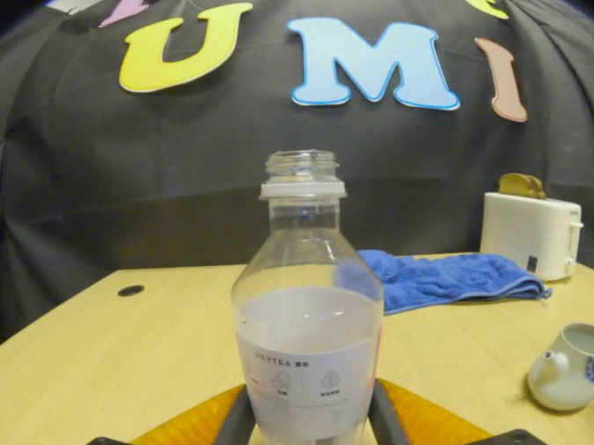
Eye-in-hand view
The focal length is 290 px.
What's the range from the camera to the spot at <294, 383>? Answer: about 3.4 inches
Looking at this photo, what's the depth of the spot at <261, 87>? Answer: about 21.3 inches
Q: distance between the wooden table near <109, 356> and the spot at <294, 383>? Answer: about 12.6 inches
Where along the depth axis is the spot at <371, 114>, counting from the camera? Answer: about 21.4 inches
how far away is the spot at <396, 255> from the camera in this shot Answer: about 23.9 inches
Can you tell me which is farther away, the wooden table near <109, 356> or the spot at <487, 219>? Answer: the spot at <487, 219>
